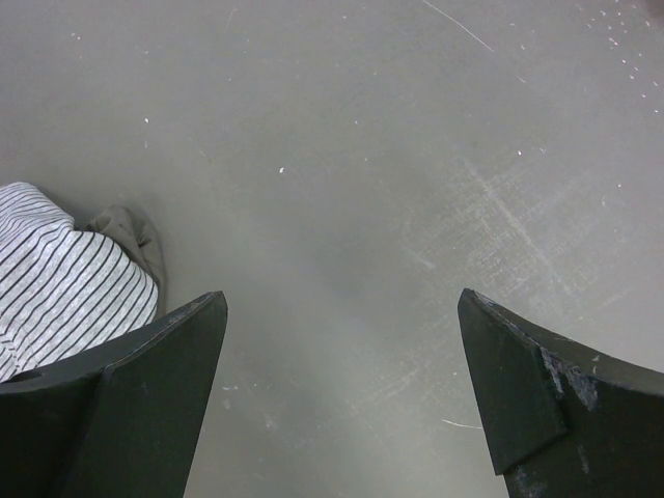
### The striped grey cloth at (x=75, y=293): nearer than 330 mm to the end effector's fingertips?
yep

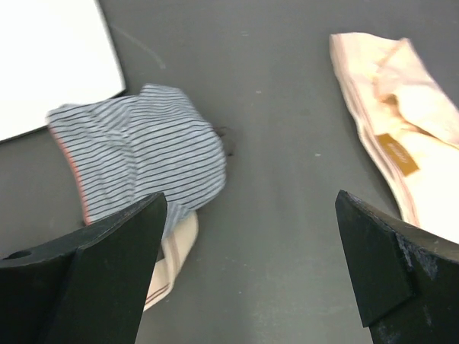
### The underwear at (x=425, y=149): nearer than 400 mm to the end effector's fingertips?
yep

